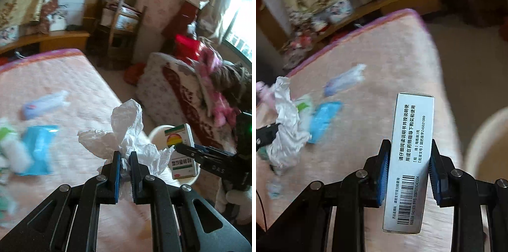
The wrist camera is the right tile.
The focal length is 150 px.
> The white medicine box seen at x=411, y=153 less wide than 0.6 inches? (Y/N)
N.
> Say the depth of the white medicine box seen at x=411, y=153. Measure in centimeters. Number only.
9.7
